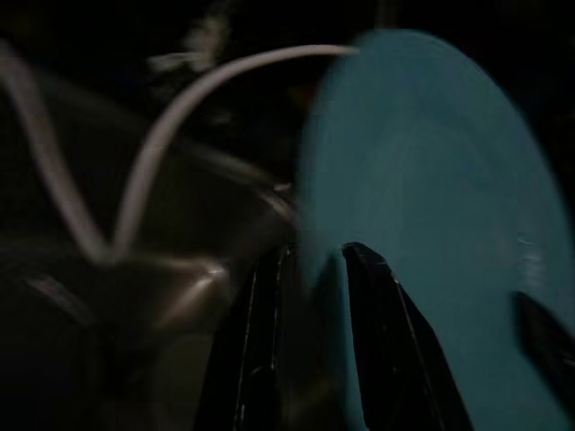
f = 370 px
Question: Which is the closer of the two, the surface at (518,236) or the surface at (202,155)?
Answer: the surface at (518,236)

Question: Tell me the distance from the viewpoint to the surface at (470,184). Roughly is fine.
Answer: 188 millimeters

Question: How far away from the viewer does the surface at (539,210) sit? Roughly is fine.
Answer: 211 millimeters

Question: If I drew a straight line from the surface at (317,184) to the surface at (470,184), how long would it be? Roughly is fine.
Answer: 114 millimeters

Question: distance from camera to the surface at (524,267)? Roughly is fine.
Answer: 198 millimeters

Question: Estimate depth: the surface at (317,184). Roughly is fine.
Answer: 112 millimeters

